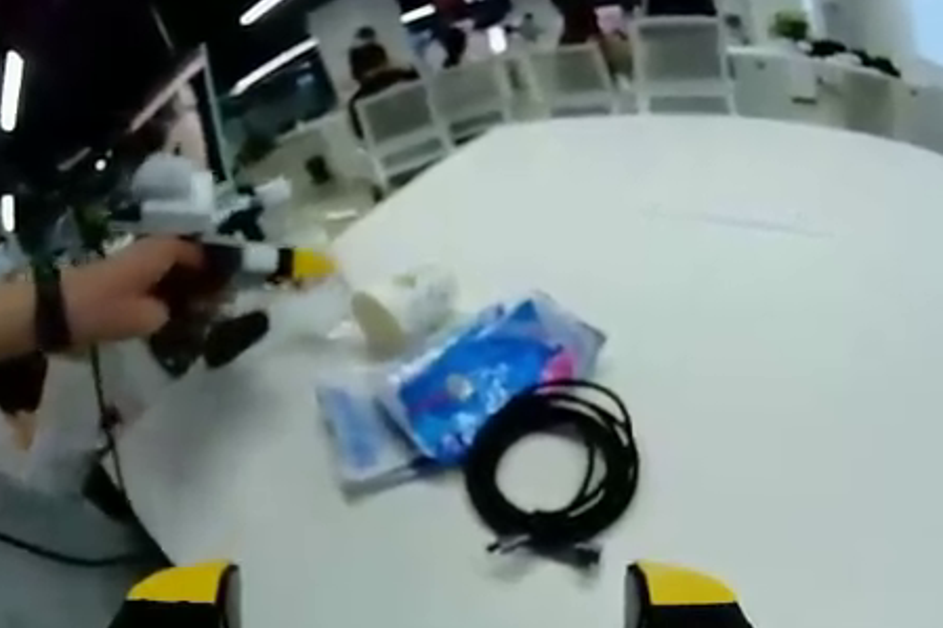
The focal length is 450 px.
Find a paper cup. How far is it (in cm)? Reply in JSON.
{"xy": [408, 307], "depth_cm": 38.3}
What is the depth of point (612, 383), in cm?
29.9
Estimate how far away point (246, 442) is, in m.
0.393
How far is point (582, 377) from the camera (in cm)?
30.5
